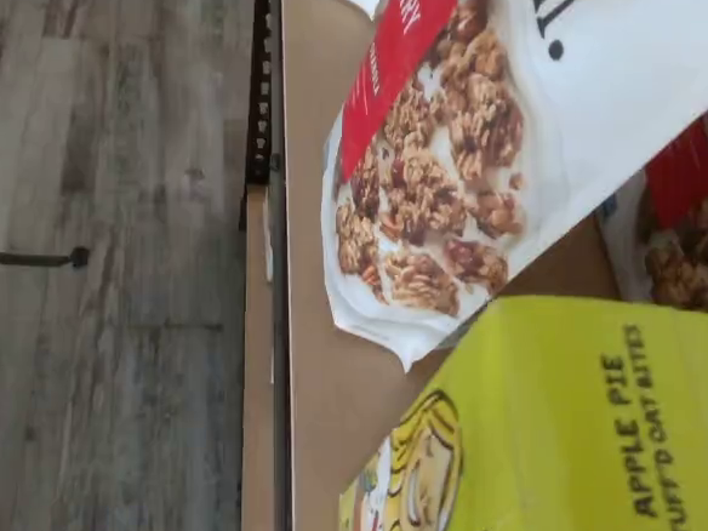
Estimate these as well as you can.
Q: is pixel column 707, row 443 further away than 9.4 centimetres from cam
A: Yes.
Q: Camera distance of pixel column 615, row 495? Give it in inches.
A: 4.7 inches.
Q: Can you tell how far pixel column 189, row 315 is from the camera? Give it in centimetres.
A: 108.1 centimetres.
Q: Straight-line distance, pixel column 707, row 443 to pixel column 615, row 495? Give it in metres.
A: 0.022 metres.
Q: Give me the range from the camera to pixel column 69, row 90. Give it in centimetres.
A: 127.0 centimetres.
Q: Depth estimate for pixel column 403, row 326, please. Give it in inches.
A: 10.7 inches.
